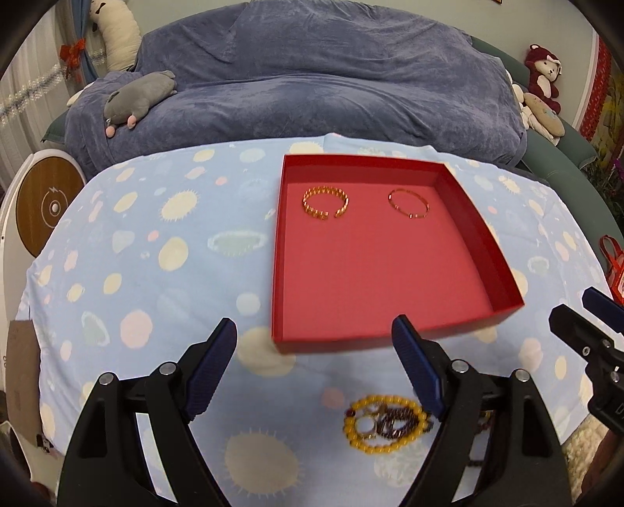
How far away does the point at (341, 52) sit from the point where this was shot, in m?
0.854m
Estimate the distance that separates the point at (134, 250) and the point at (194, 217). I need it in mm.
98mm
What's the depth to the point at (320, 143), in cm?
41.3cm
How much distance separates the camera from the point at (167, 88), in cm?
80.8cm
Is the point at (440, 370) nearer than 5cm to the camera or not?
no
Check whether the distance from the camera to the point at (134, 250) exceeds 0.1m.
yes
